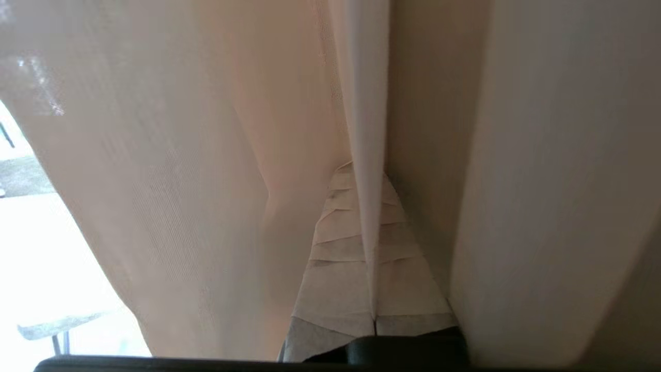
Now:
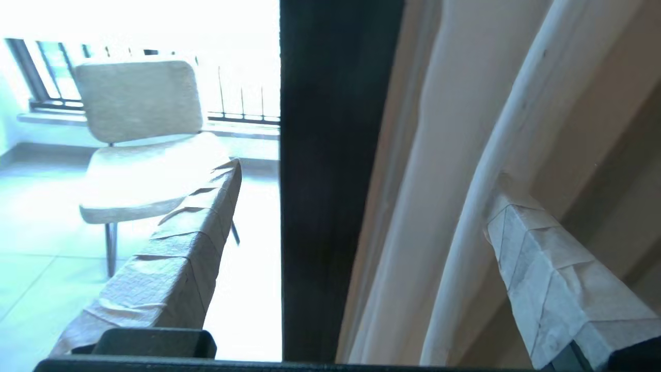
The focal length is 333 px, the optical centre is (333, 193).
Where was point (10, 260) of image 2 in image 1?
out of view
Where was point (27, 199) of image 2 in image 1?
out of view
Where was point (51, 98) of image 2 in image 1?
out of view
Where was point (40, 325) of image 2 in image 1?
out of view
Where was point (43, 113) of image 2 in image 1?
out of view
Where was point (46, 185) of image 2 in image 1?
out of view
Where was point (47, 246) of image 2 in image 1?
out of view
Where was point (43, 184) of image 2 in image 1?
out of view
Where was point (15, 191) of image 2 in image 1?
out of view
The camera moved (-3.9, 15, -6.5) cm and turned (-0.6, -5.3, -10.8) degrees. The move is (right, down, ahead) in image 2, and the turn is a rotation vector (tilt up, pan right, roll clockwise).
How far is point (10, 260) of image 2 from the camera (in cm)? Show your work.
Same point in image 1: out of view, so can't triangulate
Estimated depth ≈ 149.5 cm
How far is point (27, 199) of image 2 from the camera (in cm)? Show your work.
Same point in image 1: out of view, so can't triangulate
Estimated depth ≈ 177.8 cm
